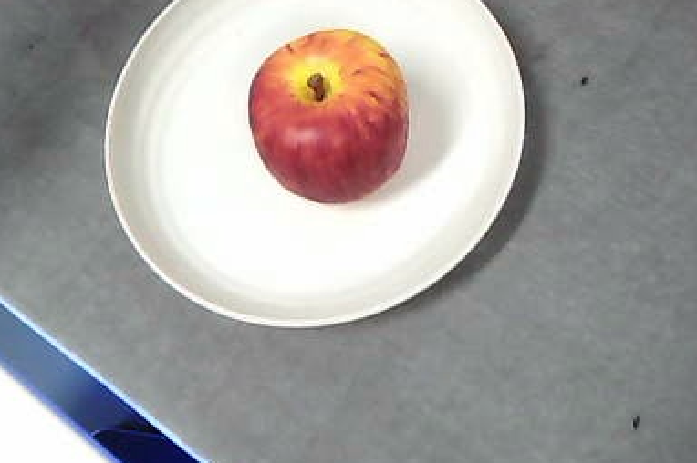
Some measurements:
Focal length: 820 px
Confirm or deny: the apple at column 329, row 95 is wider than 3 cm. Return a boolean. True
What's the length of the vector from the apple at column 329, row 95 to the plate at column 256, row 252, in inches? 3 in.
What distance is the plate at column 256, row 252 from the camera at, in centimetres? 40 cm.
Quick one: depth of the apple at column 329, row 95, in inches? 14 in.
